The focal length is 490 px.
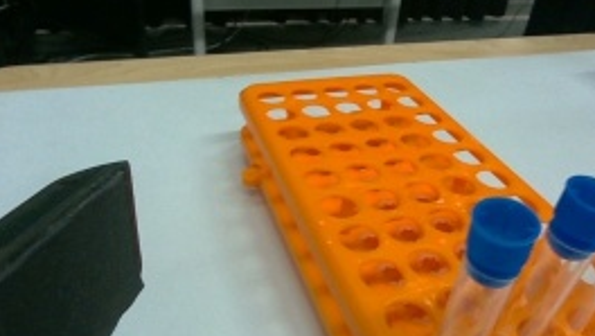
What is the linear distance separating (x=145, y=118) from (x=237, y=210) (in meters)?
0.129

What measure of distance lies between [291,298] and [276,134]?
9.1 centimetres

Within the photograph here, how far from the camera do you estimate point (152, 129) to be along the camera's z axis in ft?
1.196

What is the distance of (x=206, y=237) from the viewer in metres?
0.277

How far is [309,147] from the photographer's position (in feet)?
0.885

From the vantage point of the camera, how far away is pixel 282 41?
2.146 m

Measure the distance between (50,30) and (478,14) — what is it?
2.059 m

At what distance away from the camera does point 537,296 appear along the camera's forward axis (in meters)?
0.143

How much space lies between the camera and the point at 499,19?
2.647 meters

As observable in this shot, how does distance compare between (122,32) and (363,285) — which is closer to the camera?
(363,285)

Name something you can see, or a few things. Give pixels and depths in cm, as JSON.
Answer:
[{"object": "blue tube caps", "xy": [505, 226], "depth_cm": 11.9}]

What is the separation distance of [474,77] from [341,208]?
0.310m

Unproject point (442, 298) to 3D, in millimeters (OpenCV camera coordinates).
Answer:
(58, 52, 192)

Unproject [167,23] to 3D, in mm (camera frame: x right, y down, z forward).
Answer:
(-566, -634, 2185)

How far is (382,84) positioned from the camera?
343 millimetres

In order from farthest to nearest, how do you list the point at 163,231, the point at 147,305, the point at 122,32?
the point at 122,32
the point at 163,231
the point at 147,305

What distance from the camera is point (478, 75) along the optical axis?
488 mm

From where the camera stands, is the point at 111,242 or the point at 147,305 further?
the point at 147,305
